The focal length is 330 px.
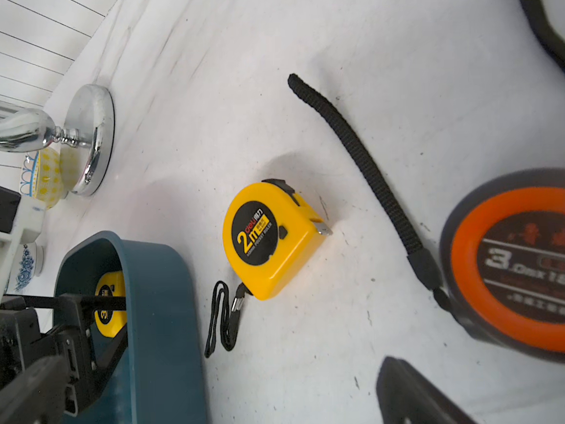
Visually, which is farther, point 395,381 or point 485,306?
point 485,306

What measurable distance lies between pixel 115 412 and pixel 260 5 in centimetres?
37.5

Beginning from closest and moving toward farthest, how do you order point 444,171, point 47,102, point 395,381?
point 395,381 < point 444,171 < point 47,102

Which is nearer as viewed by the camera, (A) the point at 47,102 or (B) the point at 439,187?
(B) the point at 439,187

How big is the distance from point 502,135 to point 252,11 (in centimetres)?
18.6

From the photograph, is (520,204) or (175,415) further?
(175,415)

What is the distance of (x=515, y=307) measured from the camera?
0.119m

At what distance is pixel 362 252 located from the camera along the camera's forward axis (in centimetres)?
18.5

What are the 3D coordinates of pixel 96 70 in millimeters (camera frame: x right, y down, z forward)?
(-284, -200, 446)

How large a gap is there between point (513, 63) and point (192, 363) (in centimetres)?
24.9

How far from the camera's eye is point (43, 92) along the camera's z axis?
618 mm

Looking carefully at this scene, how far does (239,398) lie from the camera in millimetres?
230

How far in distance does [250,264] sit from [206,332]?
9.0 cm

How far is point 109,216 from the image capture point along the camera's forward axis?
379mm

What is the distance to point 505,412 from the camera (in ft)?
0.489

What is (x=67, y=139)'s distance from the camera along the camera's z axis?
397 mm

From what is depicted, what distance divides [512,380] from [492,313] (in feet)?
0.145

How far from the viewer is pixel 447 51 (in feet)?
0.543

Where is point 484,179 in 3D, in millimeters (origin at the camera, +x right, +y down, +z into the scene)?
(82, -13, 155)

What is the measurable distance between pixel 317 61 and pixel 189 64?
0.145 metres

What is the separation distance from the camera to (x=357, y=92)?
191mm

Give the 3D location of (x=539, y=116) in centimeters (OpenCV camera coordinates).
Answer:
(9.7, -3.5, 14.6)

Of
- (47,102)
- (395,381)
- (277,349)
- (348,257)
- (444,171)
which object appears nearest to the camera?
(395,381)
